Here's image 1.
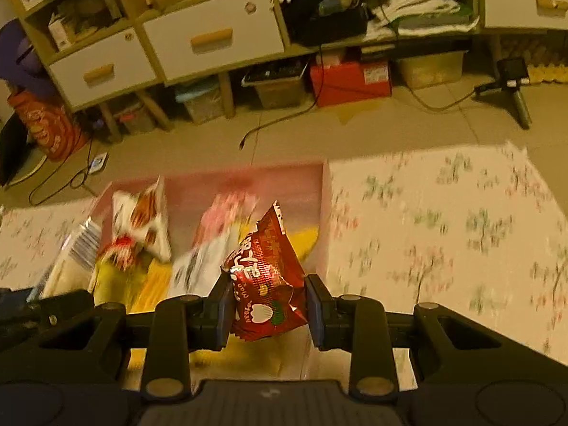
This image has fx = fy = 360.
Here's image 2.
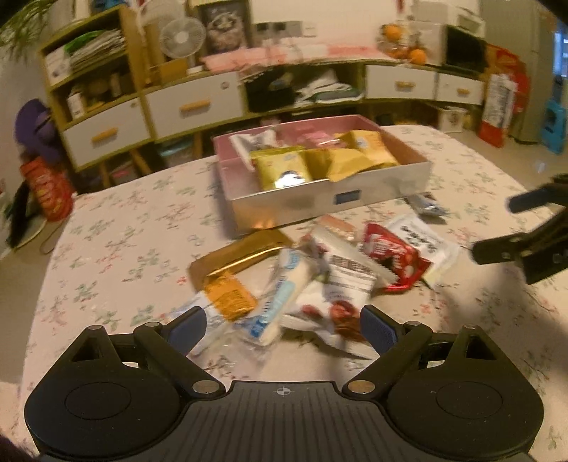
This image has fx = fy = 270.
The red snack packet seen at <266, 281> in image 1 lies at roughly 13.5 cm from the camera.
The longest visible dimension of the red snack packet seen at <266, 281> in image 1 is 5.0 cm.
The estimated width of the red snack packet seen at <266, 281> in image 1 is 2.8 cm.
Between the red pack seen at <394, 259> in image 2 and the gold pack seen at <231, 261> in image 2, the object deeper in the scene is the gold pack.
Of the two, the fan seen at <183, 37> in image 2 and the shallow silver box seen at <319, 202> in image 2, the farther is the fan.
